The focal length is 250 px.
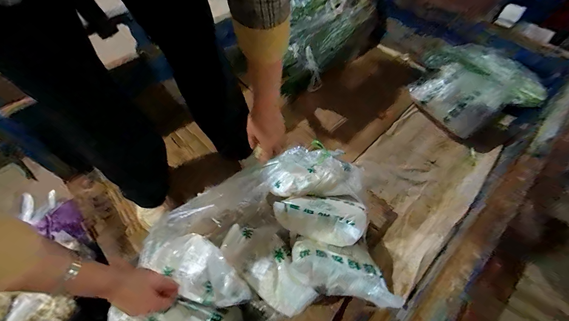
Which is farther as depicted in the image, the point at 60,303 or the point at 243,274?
the point at 60,303

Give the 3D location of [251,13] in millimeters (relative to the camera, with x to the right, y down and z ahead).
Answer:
(-44, -193, 325)

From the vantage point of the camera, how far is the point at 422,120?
3.369 feet

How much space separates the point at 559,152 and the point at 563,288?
117.3cm

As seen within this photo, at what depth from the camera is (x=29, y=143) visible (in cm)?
72.1

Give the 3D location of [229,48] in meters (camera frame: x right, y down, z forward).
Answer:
(-0.120, -0.243, 0.540)

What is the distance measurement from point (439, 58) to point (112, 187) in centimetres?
132.9

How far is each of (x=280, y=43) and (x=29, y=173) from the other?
90.0cm

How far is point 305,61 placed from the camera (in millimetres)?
1073

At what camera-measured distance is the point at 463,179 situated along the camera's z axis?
862 mm

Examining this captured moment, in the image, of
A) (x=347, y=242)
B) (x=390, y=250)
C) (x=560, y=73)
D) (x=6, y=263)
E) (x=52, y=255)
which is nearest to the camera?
(x=6, y=263)

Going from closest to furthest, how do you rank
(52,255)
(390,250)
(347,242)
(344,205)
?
(52,255) → (347,242) → (344,205) → (390,250)

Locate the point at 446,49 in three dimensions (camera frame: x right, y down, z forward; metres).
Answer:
(0.684, -0.467, 1.044)

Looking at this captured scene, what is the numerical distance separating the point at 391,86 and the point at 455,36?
298mm

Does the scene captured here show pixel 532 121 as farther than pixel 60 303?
Yes

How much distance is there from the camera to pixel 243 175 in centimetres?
68.0

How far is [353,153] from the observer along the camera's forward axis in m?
0.975

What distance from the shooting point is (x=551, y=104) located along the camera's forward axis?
845 mm

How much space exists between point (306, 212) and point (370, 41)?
3.459ft

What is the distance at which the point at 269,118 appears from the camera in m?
0.460

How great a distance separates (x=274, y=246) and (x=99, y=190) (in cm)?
64.4

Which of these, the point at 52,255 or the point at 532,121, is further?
the point at 532,121

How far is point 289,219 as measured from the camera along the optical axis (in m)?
0.616
